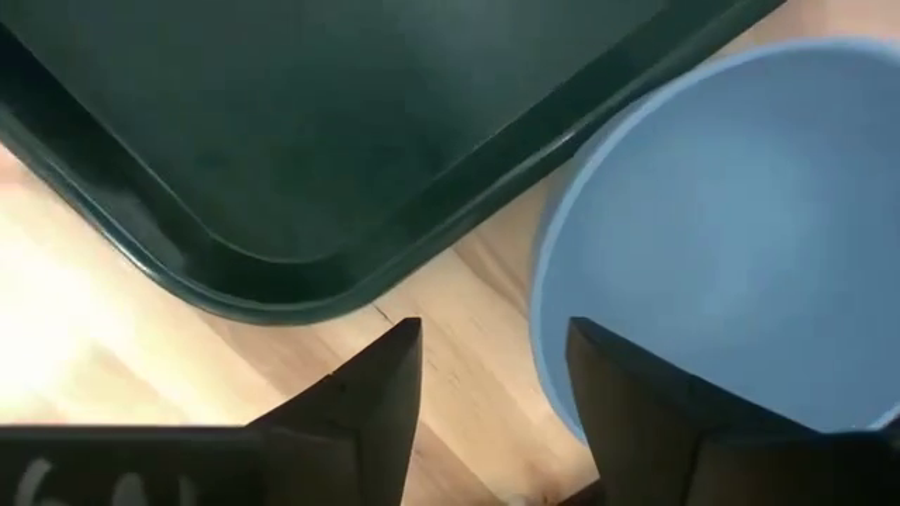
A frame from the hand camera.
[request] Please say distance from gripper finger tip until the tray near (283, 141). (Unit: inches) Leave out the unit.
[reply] 5
